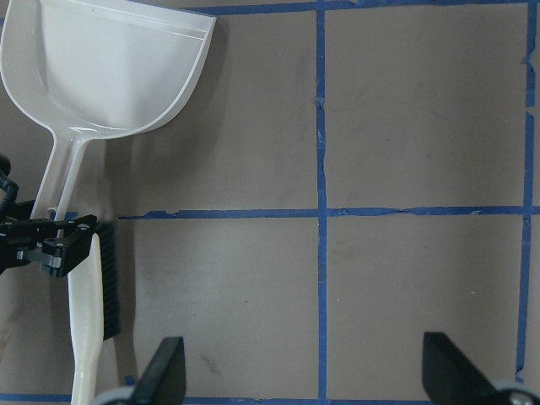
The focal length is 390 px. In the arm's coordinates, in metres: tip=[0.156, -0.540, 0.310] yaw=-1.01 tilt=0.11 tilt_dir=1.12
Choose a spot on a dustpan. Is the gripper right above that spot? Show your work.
Dustpan: at (96, 69)
Spot straight below the gripper: (297, 245)
Gap right in the image ≈ -0.236 m
Gap up in the image ≈ 0.214 m
Image right, in the arm's axes = (cos(yaw), sin(yaw)) = (cos(-1.01), sin(-1.01)) = (0.532, -0.847)
Image up, in the arm's axes = (-sin(yaw), cos(yaw)) = (0.847, 0.532)
Move = gap right × image right + gap up × image up = -0.236 × (0.532, -0.847) + 0.214 × (0.847, 0.532) = (0.056, 0.314) m
Goal = tip + move = (0.156, -0.540) + (0.056, 0.314) = (0.212, -0.226) m
Distance to move = √(0.056² + 0.314²) = 0.319 m
Lined up (within 0.02 m)? 0.319 ≥ 0.02, so no
